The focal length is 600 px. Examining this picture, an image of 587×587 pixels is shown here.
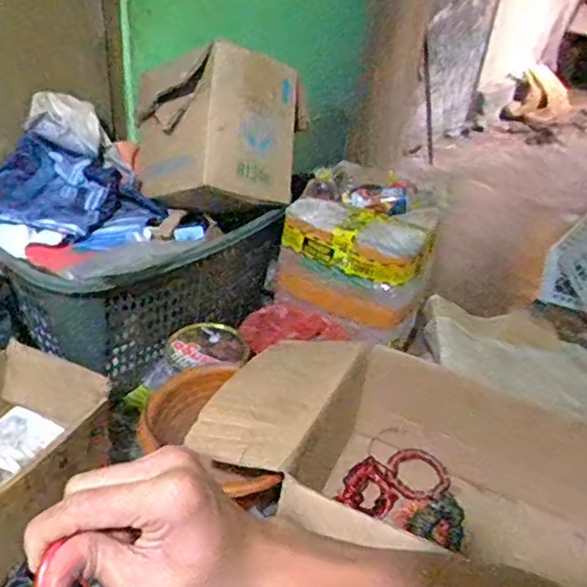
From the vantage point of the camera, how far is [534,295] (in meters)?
1.513

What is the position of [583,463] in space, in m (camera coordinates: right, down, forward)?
(0.497, 0.291, 1.034)

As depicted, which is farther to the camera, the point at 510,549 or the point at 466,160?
the point at 466,160

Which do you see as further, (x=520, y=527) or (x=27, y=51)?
(x=27, y=51)

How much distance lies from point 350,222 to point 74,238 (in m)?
0.494

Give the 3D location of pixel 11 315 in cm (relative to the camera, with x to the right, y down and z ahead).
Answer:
(-45.6, 3.5, 97.5)

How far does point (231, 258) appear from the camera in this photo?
1183 millimetres

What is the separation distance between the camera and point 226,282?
1200 mm

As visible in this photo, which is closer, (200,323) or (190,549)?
(190,549)

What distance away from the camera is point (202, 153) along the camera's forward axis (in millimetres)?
1060

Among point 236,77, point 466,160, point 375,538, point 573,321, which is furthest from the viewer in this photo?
point 466,160

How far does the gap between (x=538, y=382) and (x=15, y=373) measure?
3.210 ft

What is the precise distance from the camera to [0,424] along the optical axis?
95.2 cm

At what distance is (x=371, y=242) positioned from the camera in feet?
3.541

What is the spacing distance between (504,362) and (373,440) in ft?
1.168

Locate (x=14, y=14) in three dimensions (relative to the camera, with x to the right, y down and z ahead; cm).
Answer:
(-49.2, -49.0, 106.0)

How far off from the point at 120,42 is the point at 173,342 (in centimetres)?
66.4

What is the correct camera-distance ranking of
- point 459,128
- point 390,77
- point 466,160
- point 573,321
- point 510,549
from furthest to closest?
1. point 459,128
2. point 466,160
3. point 390,77
4. point 573,321
5. point 510,549

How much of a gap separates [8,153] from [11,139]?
0.028 metres

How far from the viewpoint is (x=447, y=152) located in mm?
2438

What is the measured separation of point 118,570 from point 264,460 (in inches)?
20.16

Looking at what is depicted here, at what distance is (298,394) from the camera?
0.920 m

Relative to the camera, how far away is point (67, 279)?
0.906 metres
